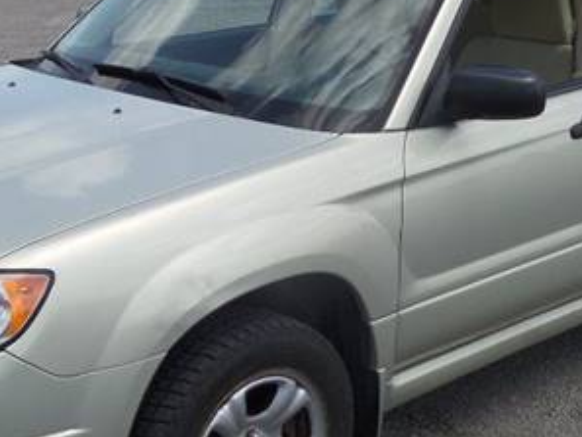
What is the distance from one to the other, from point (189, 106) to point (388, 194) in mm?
673

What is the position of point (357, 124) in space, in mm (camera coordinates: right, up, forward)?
(189, 267, 3271)

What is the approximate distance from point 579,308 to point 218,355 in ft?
5.77

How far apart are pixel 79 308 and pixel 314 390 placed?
0.81 m

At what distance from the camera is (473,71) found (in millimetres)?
3293

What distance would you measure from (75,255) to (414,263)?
1137 mm

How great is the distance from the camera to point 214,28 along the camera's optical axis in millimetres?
3963

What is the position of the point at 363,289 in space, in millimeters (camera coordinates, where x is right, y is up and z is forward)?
(202, -196, 3217)

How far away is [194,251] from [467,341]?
1259mm

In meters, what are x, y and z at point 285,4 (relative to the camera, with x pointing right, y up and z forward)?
(-0.02, 0.70, 3.79)

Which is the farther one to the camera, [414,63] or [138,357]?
[414,63]

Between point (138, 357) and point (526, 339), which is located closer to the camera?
point (138, 357)

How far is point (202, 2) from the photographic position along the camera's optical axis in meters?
4.10

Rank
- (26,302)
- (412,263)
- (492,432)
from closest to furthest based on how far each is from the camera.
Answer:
(26,302), (412,263), (492,432)

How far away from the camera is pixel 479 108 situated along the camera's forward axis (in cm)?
327

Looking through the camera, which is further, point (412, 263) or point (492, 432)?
point (492, 432)

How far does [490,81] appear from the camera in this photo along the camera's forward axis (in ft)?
10.6

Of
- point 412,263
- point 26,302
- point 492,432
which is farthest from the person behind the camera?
point 492,432

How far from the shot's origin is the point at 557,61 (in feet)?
13.4

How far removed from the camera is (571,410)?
4.26 m

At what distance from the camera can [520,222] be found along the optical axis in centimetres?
369

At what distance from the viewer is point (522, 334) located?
389 centimetres

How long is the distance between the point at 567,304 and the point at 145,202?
6.16ft
